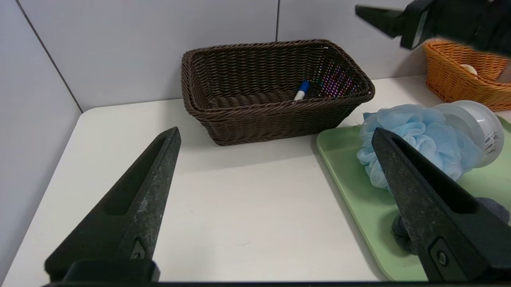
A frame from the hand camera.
### Next: overall length of the brown basket @ (242, 78). Tell me briefly.
Measured end to end, the brown basket @ (242, 78) is approximately 295 millimetres.

### I want to know how far the brown basket @ (242, 78) is from the camera. Tell me briefly.
The z-distance from the camera to the brown basket @ (242, 78) is 523 millimetres.

